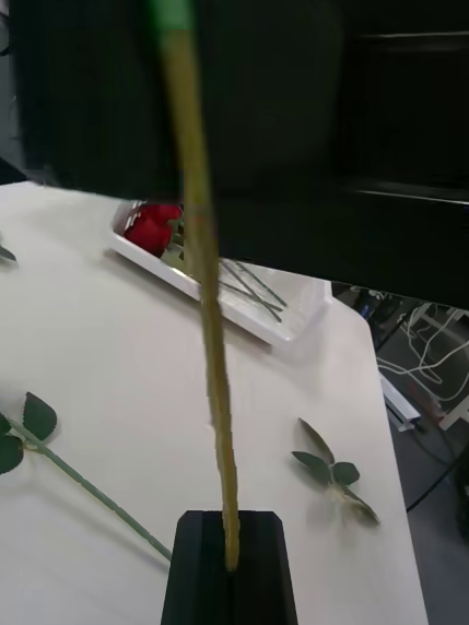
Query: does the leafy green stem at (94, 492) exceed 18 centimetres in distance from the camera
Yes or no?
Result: Yes
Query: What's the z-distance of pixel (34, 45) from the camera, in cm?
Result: Roughly 5.9 centimetres.
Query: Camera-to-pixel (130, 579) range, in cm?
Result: Its depth is about 30.5 centimetres.
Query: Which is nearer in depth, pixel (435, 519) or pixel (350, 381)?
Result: Pixel (350, 381) is nearer the lens.
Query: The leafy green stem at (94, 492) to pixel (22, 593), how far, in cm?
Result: Approximately 8.3 centimetres.
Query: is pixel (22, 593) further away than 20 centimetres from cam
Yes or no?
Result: Yes
